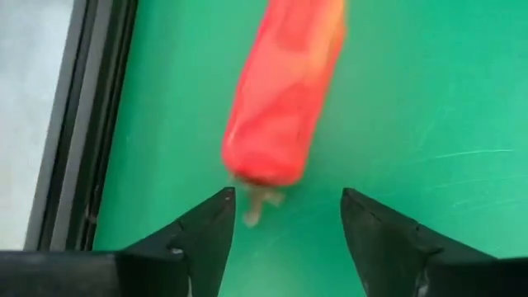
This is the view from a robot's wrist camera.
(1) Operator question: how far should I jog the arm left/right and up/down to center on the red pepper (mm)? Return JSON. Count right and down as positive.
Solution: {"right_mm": -2, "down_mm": -50}
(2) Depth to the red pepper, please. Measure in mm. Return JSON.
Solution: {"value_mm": 91}
